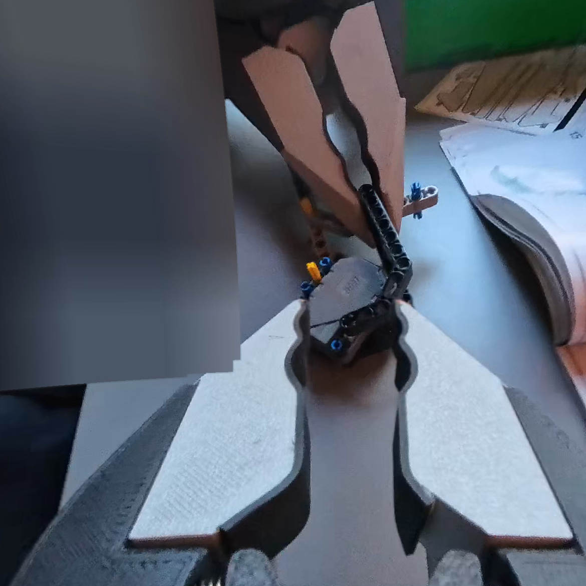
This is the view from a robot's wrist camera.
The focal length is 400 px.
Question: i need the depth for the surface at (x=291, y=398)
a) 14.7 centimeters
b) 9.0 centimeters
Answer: b

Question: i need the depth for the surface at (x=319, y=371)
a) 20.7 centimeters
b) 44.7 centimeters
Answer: a

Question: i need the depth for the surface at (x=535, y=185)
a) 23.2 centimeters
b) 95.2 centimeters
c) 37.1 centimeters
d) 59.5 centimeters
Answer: a

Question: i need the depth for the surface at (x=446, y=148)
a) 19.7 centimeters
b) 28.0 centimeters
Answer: b

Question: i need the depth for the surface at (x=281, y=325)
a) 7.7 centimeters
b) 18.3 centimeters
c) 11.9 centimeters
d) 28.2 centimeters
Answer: c

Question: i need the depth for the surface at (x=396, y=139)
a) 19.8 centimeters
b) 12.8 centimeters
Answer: a

